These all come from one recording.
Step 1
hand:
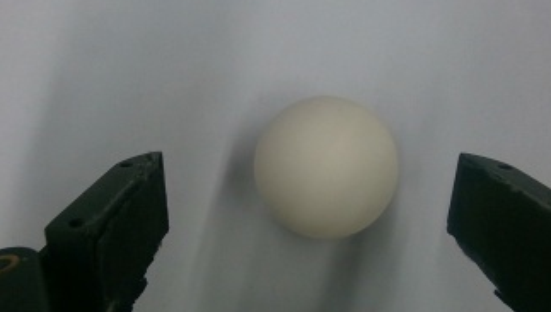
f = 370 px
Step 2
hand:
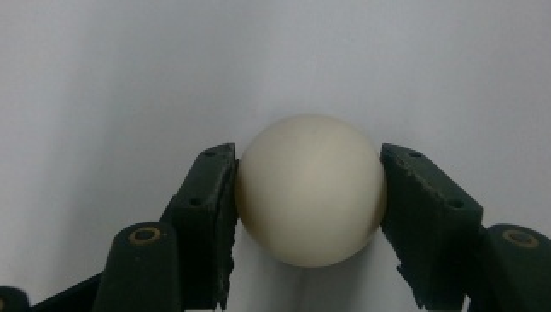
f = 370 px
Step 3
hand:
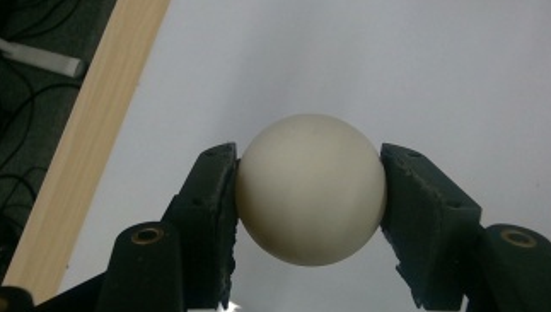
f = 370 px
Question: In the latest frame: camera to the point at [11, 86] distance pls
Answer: Around 141 cm.

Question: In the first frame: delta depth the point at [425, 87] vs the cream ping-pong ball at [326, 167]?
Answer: By about 4 cm.

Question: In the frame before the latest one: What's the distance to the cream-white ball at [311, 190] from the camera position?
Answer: I'd estimate 7 cm.

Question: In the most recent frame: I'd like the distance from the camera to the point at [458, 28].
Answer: Depth: 30 cm.

